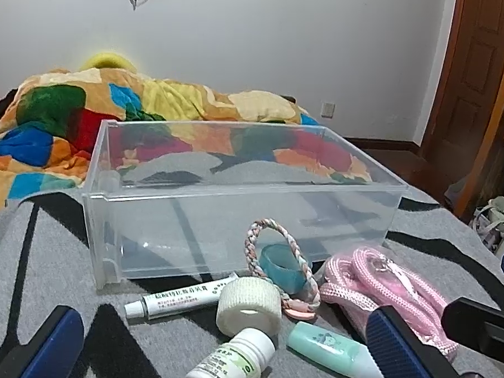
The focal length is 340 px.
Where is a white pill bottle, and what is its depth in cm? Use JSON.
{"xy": [230, 370], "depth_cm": 15.5}
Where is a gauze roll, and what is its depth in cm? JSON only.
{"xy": [248, 305], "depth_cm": 18.7}
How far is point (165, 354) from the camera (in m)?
0.190
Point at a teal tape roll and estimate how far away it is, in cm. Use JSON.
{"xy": [283, 265], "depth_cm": 24.6}
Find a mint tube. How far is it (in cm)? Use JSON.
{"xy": [333, 352], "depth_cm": 18.6}
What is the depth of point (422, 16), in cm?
174.8
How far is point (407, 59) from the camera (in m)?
1.925
